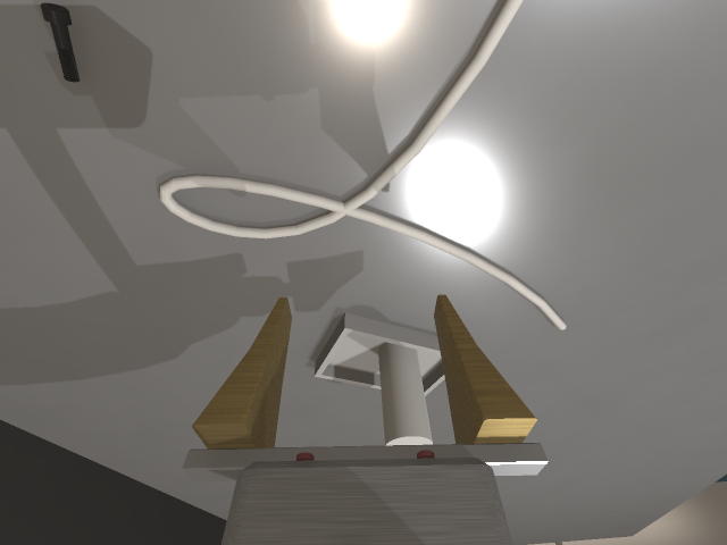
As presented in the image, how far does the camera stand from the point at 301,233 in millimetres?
186

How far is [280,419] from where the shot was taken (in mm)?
353

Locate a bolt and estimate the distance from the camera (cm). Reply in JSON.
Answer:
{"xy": [61, 38], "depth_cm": 12.4}

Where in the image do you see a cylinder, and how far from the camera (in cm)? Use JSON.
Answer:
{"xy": [402, 396], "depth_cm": 22.5}

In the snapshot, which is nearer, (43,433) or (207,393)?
(207,393)

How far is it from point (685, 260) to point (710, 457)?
460 millimetres

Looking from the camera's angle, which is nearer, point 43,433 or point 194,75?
point 194,75

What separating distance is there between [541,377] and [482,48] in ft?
0.92

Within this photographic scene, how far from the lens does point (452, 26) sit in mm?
130

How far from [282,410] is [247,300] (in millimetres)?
161

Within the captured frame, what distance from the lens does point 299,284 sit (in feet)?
0.72

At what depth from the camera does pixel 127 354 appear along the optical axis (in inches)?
10.52

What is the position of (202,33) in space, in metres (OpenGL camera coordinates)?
(-0.061, 0.090, -0.129)

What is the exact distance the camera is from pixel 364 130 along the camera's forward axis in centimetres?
15.5

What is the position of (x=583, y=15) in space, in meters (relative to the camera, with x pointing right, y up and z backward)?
(0.083, 0.097, -0.129)

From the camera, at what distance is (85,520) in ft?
1.49

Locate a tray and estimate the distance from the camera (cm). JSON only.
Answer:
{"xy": [365, 352], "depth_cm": 27.0}

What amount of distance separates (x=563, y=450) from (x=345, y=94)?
498 mm

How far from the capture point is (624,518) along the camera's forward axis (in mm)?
721

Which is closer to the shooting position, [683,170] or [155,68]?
[155,68]
